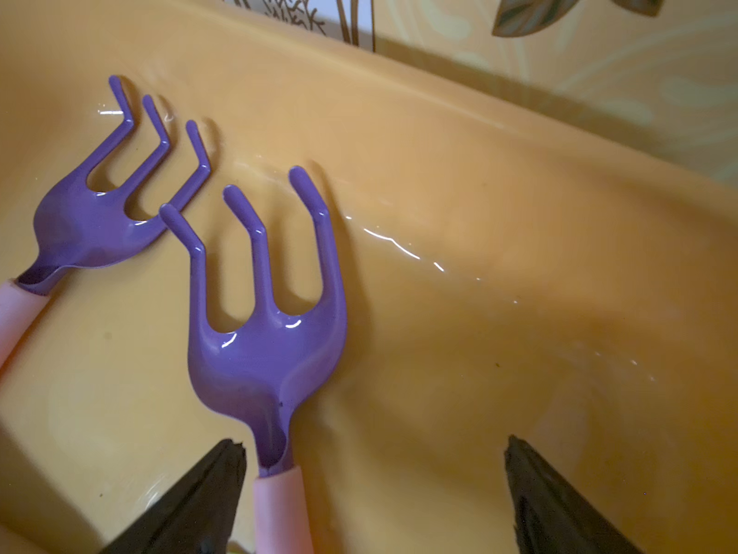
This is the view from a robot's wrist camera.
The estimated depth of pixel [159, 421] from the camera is 5.5 inches.
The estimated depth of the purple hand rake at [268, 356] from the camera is 5.5 inches.
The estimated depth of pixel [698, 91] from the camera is 5.2 inches.
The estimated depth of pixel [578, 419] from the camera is 4.9 inches.
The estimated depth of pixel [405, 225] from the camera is 5.7 inches.
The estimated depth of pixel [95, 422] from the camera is 5.6 inches.
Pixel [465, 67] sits 6.6 inches from the camera.
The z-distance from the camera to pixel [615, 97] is 5.7 inches.
